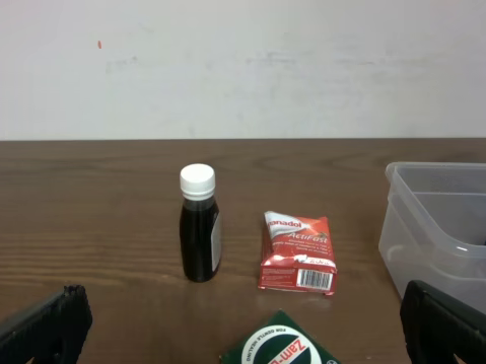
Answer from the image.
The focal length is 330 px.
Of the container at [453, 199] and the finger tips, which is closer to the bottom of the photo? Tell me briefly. The finger tips are closer to the bottom edge than the container at [453, 199].
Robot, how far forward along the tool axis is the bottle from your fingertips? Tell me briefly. Around 171 millimetres forward.
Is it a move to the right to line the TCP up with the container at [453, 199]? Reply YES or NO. YES
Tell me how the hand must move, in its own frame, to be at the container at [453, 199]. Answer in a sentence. It's 203 millimetres right, 77 millimetres down and 200 millimetres forward in the gripper's frame.
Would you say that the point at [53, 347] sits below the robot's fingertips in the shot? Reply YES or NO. YES.
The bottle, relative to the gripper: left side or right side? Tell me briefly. Left, as far as I can tell.
